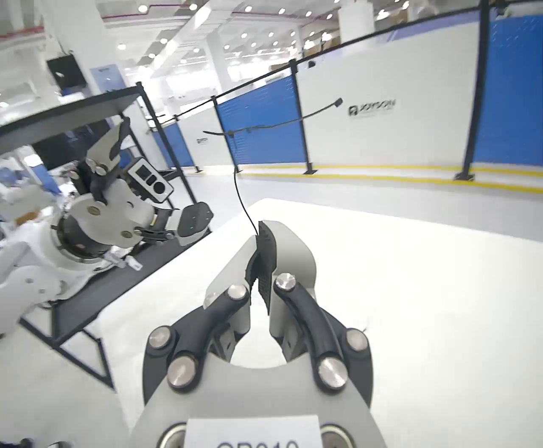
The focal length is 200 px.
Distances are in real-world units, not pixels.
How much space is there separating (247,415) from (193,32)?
4.89m

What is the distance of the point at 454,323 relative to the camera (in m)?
0.26

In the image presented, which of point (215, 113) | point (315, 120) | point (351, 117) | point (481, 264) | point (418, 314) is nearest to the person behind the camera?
point (418, 314)

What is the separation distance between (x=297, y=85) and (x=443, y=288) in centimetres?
232.5

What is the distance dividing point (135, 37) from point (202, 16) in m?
1.50

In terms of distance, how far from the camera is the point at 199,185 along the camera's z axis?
320.3cm

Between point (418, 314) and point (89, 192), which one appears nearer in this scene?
point (89, 192)

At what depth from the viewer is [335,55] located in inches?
66.86

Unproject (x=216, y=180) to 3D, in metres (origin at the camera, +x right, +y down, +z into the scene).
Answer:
(-0.785, -0.649, 3.216)

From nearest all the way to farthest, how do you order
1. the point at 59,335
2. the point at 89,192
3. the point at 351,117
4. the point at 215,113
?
the point at 89,192 < the point at 59,335 < the point at 351,117 < the point at 215,113

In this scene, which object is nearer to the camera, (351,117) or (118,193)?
(118,193)

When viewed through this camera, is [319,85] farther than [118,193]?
Yes

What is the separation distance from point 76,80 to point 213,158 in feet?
8.09

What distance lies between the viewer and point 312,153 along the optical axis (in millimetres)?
2416

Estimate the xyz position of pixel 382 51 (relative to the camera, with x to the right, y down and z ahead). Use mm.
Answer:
(879, -1306, 1444)

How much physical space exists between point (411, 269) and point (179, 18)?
5.08 metres

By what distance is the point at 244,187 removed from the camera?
2683 mm

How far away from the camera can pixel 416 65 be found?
1.36 metres

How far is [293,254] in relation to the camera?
0.09 metres

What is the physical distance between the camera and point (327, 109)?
79.16 inches

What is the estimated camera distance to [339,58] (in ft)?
5.48

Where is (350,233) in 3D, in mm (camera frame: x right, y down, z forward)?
(189, 27, 462)

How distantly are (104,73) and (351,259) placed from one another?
4803mm
